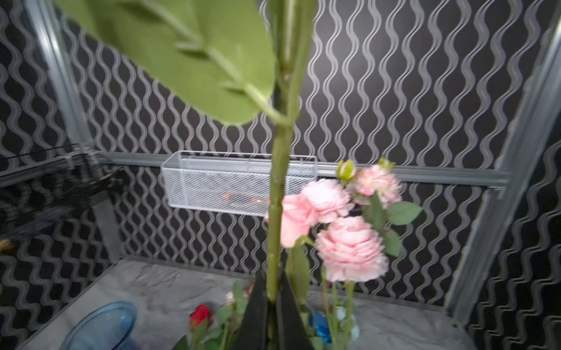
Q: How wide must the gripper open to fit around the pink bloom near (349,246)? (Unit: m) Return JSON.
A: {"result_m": 0.07}
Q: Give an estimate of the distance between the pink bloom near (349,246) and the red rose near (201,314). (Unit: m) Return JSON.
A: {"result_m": 0.51}
